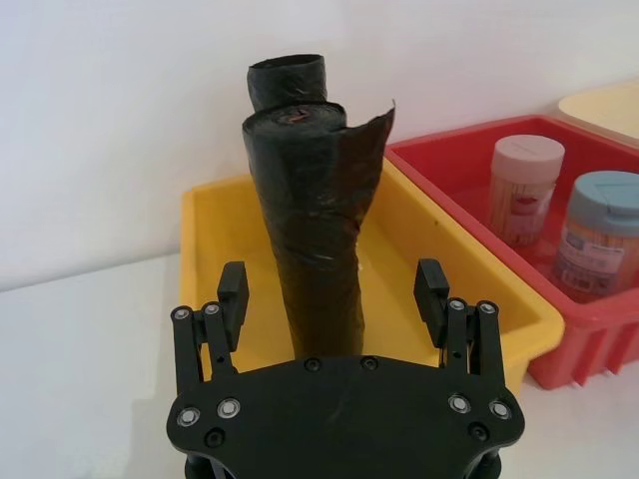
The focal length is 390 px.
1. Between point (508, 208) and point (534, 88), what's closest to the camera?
point (508, 208)
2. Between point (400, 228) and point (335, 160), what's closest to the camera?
point (335, 160)
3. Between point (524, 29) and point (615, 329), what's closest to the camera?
point (615, 329)
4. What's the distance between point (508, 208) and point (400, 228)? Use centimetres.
9.2 centimeters
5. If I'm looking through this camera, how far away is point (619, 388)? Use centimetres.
24.0 centimeters
